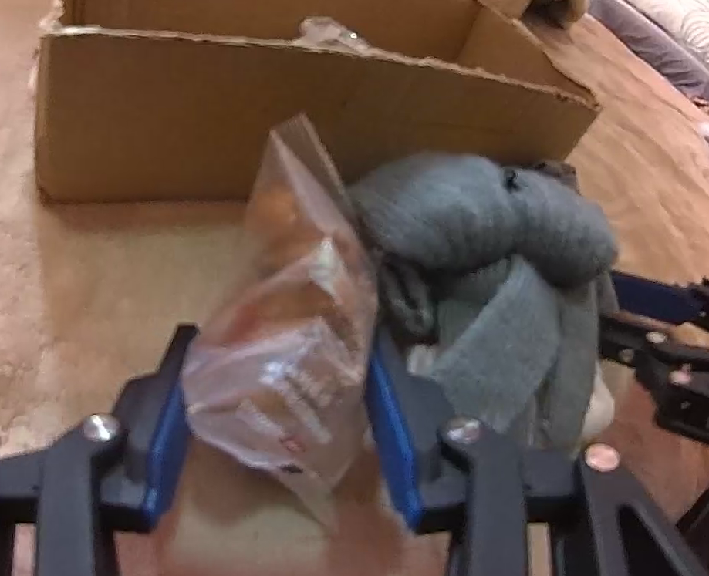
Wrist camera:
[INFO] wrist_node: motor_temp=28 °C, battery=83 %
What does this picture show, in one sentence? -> A gripper with blue-lined black jaws holds a clear plastic packet with something orange-brown inside, next to a grey fabric bundle and an open cardboard box.
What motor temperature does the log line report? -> 28 °C
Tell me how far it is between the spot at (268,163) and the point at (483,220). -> 61 mm
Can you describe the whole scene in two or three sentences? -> Two black jaws with blue inner pads are gripping a see-through plastic packet with orange-brown contents. Beside it is a bundle of grey fabric, with part of another black and blue gripper at the right. An open cardboard box sits behind them on a tan surface.
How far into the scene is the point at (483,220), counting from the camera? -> 129 mm
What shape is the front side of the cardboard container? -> Roughly rectangular
